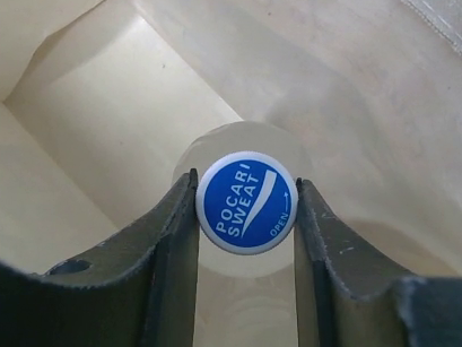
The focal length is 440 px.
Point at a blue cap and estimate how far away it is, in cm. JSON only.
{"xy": [245, 191], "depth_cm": 12.2}
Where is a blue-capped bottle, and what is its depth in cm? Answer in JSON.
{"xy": [247, 163], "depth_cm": 12.5}
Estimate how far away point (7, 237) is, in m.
0.20
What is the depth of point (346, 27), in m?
0.14
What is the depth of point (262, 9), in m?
0.17
